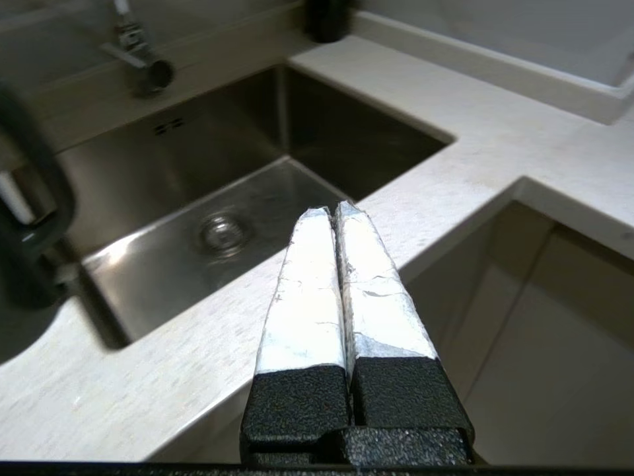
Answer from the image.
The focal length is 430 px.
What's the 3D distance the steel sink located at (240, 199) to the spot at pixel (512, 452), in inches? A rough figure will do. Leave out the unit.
30
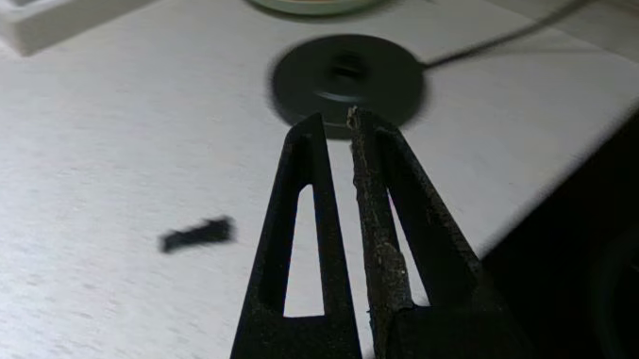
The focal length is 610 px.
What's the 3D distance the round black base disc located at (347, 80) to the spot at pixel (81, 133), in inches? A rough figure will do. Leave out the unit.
9
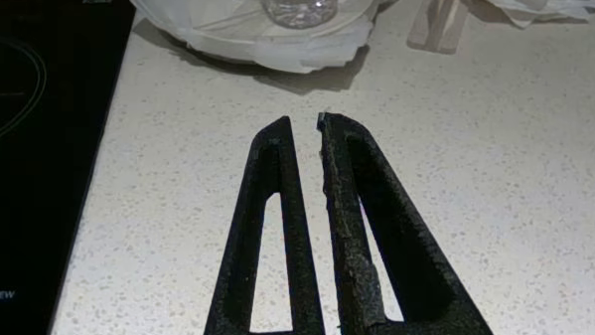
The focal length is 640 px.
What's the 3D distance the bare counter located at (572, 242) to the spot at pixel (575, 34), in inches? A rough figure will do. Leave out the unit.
10
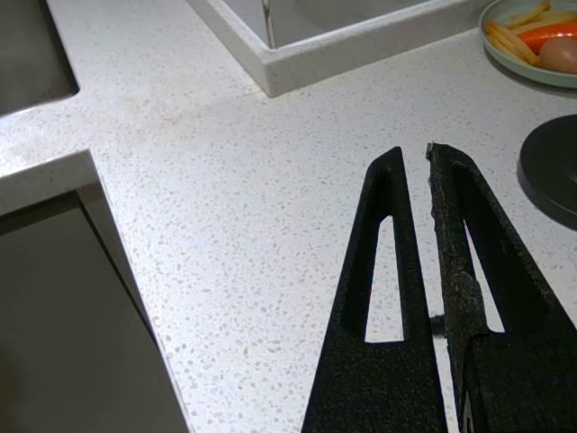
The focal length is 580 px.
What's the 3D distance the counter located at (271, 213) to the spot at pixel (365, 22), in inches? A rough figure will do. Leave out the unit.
10
